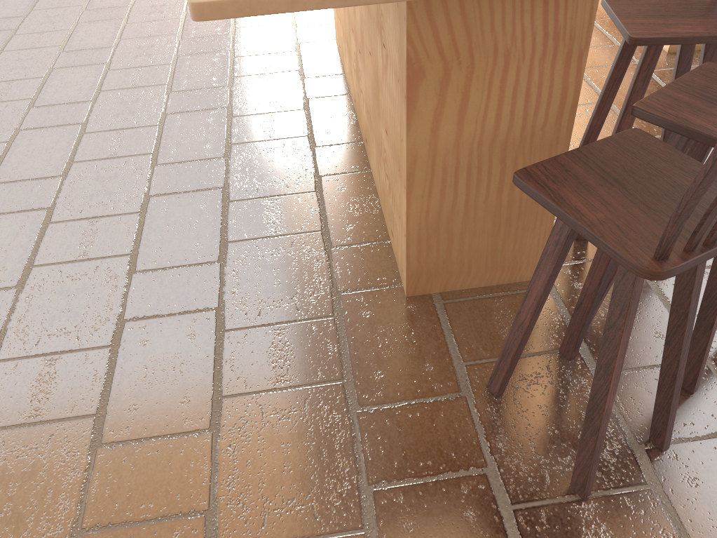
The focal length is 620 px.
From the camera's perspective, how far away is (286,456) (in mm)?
1892

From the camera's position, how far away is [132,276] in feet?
8.34

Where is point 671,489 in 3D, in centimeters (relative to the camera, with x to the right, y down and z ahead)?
(88, 62, 175)

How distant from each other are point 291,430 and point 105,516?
0.58 m

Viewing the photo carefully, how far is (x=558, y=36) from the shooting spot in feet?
5.77

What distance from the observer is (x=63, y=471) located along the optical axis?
1.89m

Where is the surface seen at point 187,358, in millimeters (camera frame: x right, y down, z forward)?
(-605, 317, 2199)

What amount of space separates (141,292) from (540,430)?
5.17ft

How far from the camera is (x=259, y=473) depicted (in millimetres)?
1854

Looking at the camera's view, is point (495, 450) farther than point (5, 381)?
No

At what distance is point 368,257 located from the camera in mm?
2556

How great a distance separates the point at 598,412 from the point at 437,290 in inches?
35.7

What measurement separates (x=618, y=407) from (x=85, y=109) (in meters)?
3.27

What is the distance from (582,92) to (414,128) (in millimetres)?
2025

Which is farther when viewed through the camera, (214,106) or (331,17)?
(331,17)

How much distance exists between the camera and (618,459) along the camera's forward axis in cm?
183

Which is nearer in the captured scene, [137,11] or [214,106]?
[214,106]

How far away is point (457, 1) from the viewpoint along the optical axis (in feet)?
5.43

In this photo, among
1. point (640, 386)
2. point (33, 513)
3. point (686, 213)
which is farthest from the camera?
point (640, 386)

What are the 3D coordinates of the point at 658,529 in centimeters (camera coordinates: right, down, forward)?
(81, 70, 167)

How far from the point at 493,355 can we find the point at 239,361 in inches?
34.7

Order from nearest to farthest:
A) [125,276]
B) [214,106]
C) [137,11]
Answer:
1. [125,276]
2. [214,106]
3. [137,11]

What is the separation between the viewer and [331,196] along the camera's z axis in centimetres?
289
